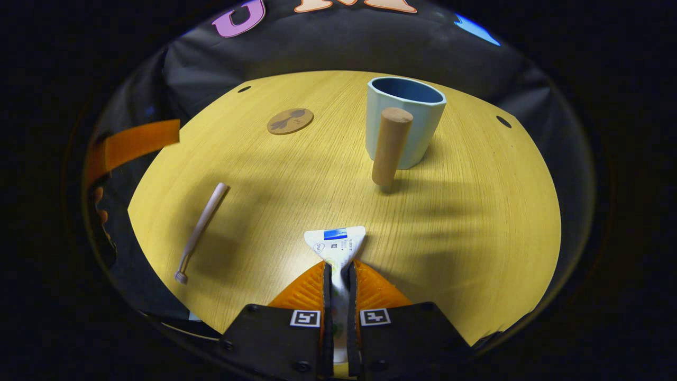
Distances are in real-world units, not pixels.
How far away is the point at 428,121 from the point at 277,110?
0.938 ft

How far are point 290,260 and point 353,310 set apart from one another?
0.094 meters

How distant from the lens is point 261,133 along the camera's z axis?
0.810 feet

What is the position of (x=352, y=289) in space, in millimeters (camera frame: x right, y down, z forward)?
(8, 66, 89)

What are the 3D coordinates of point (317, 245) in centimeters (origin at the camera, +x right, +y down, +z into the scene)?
(-1.7, 4.7, 13.2)

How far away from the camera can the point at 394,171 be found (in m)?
0.143

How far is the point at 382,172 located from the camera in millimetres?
143

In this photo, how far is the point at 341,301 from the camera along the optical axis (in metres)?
0.087

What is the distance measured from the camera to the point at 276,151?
220 mm

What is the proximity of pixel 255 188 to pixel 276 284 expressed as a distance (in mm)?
128

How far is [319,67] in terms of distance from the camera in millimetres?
423

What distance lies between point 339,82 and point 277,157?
314 millimetres

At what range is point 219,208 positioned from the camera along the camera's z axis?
0.181m

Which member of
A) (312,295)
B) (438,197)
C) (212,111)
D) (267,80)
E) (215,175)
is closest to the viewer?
(312,295)

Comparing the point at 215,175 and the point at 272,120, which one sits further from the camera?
the point at 272,120

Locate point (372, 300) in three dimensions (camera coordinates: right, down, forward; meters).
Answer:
(0.019, 0.068, 0.078)

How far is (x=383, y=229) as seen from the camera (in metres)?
0.154

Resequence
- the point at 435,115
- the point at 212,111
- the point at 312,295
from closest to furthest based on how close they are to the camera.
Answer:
1. the point at 312,295
2. the point at 435,115
3. the point at 212,111

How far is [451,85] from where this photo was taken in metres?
0.339

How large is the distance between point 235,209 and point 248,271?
86 millimetres

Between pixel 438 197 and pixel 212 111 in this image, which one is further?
pixel 212 111

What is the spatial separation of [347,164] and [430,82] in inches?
19.04

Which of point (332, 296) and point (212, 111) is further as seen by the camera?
point (212, 111)
